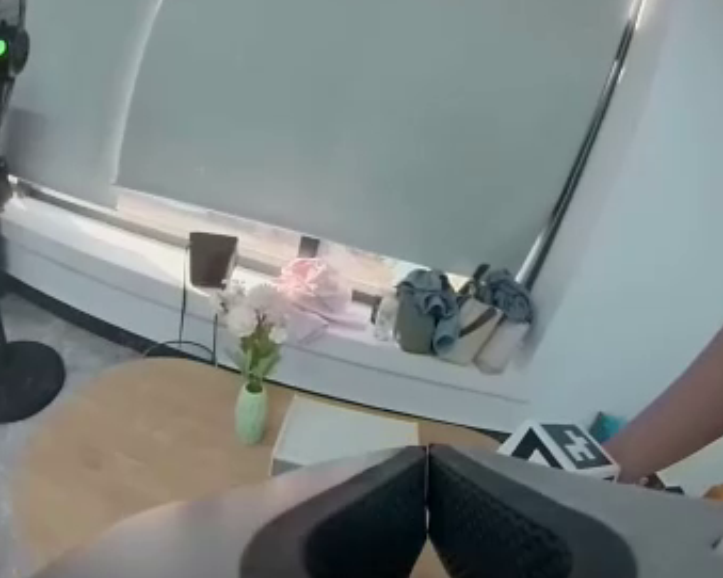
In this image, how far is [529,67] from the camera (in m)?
0.94

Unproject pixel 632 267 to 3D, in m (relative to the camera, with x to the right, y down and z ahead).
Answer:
(0.997, -0.076, 0.935)

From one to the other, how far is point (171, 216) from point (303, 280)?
689 millimetres

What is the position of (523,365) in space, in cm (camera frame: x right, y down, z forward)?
(63.2, 31.4, 115.4)

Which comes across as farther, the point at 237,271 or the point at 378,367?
the point at 237,271

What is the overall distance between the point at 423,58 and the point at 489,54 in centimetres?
24.7

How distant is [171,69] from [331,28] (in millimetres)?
636

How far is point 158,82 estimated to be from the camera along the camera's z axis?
107.1 centimetres

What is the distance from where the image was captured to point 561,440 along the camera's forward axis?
20.8 cm

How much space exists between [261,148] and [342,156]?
0.31m

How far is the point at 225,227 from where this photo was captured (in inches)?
52.30

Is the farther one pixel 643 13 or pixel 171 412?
pixel 643 13

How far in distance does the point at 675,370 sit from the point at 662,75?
1.33 metres

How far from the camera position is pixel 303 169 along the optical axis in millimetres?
1181

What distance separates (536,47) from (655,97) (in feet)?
1.56

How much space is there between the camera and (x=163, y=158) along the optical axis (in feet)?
3.90

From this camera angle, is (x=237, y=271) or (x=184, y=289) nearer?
(x=184, y=289)

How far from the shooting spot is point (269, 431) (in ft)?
1.99

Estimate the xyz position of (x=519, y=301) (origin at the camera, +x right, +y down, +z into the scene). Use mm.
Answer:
(578, 51, 1093)

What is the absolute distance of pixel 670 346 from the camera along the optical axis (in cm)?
103.7

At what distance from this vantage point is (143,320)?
1.24 meters
